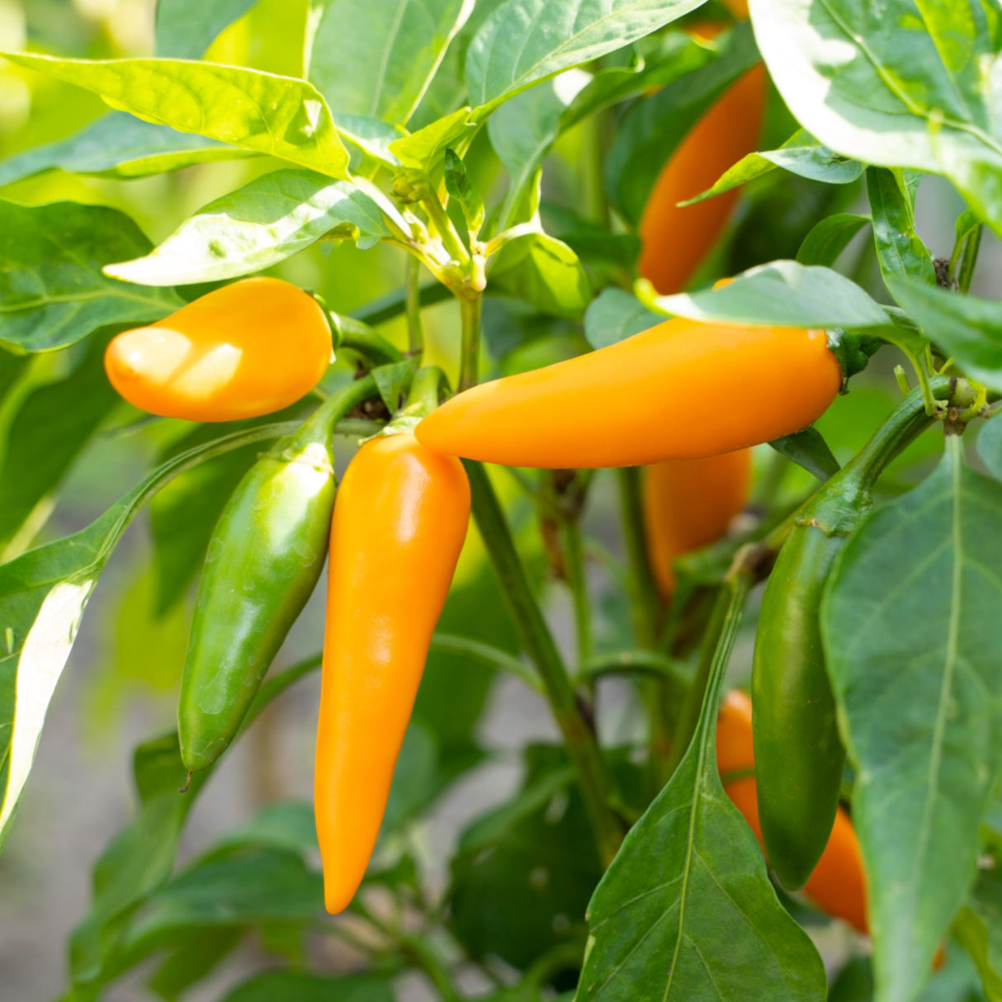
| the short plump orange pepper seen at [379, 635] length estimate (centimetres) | 8 |
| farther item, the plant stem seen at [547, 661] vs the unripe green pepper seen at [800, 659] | plant stem |
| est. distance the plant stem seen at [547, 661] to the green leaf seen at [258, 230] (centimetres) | 13 |
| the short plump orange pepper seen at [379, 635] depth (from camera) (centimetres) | 27 |
